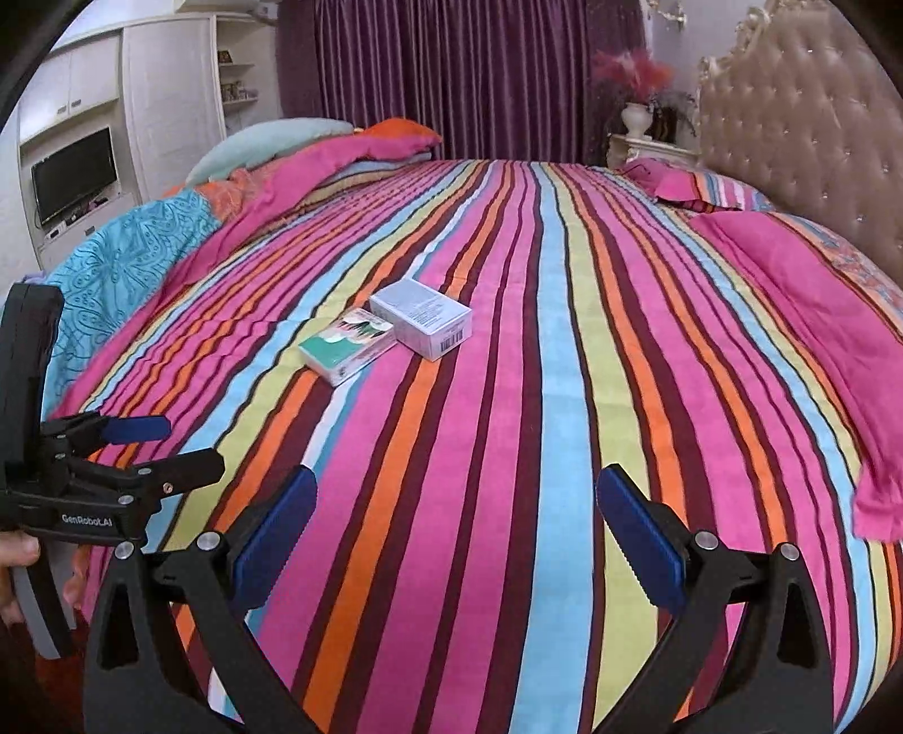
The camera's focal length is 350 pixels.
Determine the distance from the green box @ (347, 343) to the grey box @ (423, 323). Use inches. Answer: Straight line: 2.5 inches.
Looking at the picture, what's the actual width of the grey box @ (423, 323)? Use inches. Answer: I'd say 2.1 inches.
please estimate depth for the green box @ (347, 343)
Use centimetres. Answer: It's roughly 26.4 centimetres from the lens.
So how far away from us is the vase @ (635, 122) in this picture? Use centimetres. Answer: The camera is 125.5 centimetres from the vase @ (635, 122).
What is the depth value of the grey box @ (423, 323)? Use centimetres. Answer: The depth is 26.3 centimetres.
